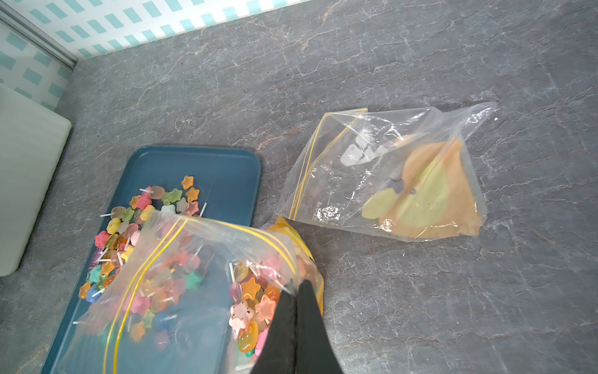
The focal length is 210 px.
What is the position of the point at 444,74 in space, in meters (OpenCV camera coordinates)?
(0.214, -0.141, 0.298)

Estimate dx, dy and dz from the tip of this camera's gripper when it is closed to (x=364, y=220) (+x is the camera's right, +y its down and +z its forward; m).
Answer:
(0.087, -0.005, 0.167)

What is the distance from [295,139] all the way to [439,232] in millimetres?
216

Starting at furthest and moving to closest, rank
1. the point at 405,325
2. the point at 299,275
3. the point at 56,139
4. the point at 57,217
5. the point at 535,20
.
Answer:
1. the point at 56,139
2. the point at 57,217
3. the point at 535,20
4. the point at 405,325
5. the point at 299,275

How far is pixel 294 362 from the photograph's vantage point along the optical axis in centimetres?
6.0

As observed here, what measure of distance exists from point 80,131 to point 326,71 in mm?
563

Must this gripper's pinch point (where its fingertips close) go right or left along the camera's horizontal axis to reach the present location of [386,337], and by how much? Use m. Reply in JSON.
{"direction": "right", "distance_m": 0.097}

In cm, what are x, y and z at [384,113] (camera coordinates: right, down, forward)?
(13.0, -9.0, 30.1)

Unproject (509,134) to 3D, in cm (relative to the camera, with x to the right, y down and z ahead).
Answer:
(26.0, -5.2, 25.2)

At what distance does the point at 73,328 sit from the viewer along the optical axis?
308mm

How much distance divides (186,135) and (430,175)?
1.296 feet

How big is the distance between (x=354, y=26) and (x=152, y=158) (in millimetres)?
427

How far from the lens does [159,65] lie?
0.48 meters

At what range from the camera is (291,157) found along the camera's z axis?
31.7 cm

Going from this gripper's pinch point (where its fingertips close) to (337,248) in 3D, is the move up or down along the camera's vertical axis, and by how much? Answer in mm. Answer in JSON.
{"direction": "down", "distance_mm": 27}

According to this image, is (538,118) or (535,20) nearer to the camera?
(538,118)

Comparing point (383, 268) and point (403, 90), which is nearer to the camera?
point (383, 268)

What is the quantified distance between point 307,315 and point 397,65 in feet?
1.19

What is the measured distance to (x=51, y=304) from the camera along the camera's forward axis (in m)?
0.34

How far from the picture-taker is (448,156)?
0.24 metres

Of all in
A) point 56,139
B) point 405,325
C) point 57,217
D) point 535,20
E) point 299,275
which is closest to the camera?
point 299,275

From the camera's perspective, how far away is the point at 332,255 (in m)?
0.26

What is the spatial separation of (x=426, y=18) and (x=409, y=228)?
0.32 metres

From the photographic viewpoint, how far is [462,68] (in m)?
0.29

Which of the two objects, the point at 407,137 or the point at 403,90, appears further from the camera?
the point at 403,90

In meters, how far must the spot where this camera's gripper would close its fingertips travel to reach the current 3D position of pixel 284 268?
0.01

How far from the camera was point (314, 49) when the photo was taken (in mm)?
377
